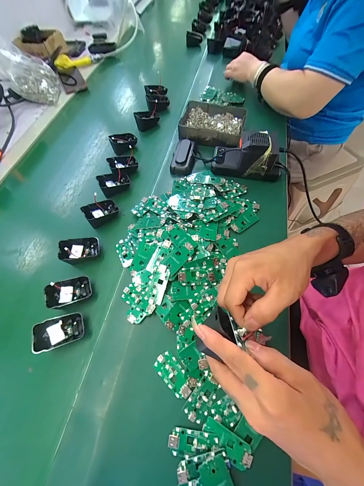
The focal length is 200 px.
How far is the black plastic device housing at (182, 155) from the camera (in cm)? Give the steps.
Edges: (189, 139), (178, 175)
Actual span ≈ 9.2 cm
Span in pixels = sqrt((189 - 178)^2 + (175 - 139)^2) = 38 px
Distance = focal length * actual span / span in pixels = 200 * 9.2 / 38 = 48.4 cm
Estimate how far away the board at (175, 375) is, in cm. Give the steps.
Edges: (157, 358), (191, 393)
Actual span ≈ 7.2 cm
Span in pixels = sqrt((191 - 157)^2 + (393 - 358)^2) = 49 px
Distance = focal length * actual span / span in pixels = 200 * 7.2 / 49 = 29.4 cm
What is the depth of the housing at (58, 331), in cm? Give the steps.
Edges: (32, 341), (84, 323)
Actual span ≈ 8.7 cm
Span in pixels = sqrt((84 - 32)^2 + (341 - 323)^2) = 55 px
Distance = focal length * actual span / span in pixels = 200 * 8.7 / 55 = 31.6 cm
